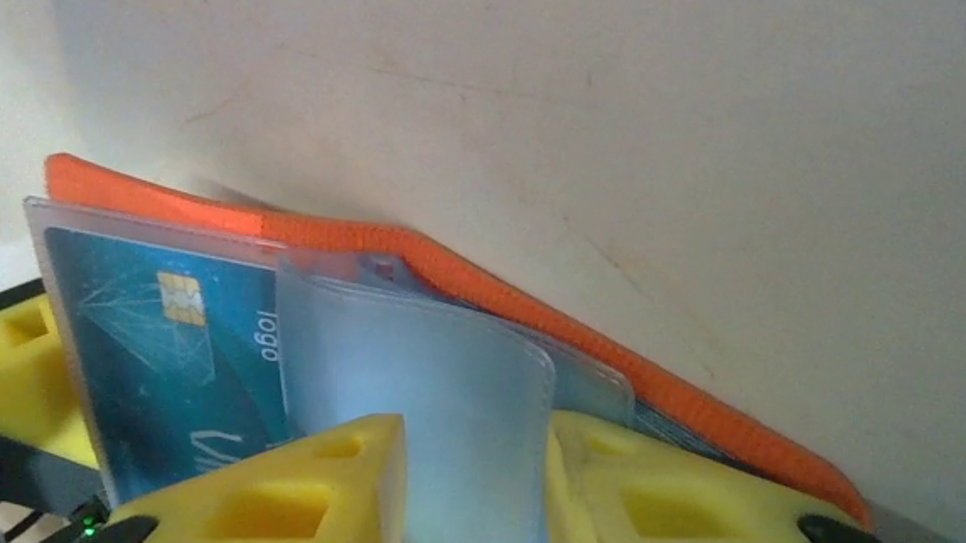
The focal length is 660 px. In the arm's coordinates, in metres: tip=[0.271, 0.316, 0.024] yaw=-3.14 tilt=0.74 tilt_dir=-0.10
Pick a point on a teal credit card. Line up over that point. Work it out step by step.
Teal credit card: at (172, 326)
Going straight down, the gripper lands at: (499, 426)
Gap right in the picture ≈ -0.064 m
Gap up in the picture ≈ -0.002 m
Picture right, in the arm's axes = (cos(yaw), sin(yaw)) = (cos(-3.14), sin(-3.14)) = (-1.000, -0.002)
Picture up, in the arm's axes = (-sin(yaw), cos(yaw)) = (0.002, -1.000)
Move = gap right × picture right + gap up × picture up = -0.064 × (-1.000, -0.002) + (-0.002) × (0.002, -1.000) = (0.064, 0.002) m
New position = tip + move = (0.271, 0.316) + (0.064, 0.002) = (0.335, 0.318) m
Distance to move = √(0.064² + 0.002²) = 0.064 m
Lined up before moving (within 0.02 m)? 0.064 ≥ 0.02, so no
